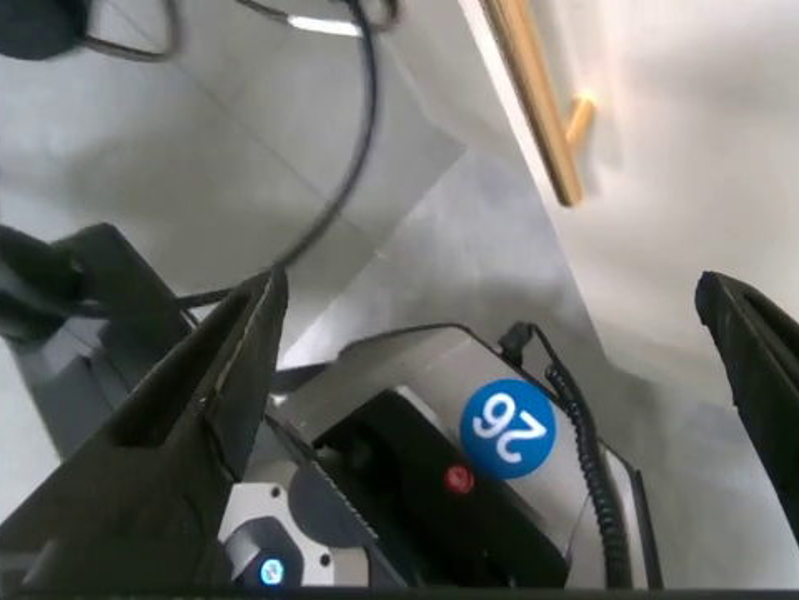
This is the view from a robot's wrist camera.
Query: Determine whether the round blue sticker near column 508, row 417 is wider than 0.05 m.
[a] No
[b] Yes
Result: [b]
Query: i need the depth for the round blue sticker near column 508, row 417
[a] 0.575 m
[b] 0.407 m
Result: [a]
